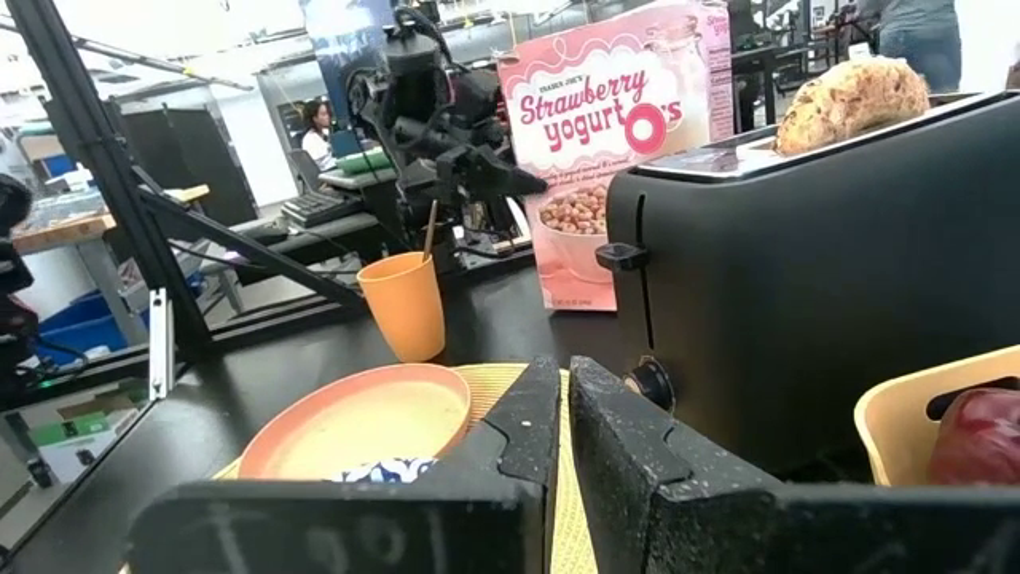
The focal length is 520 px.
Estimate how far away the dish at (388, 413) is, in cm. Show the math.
Real span ~ 19.2 cm
Edges: (249, 446), (469, 399)
Span in pixels = sqrt((469 - 249)**2 + (446 - 399)**2) = 225 px
Depth = focal length * real span / span in pixels = 520 * 19.2 / 225 = 44.4 cm
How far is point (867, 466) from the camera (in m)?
0.301
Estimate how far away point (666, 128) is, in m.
0.472
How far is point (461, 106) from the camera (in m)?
0.556
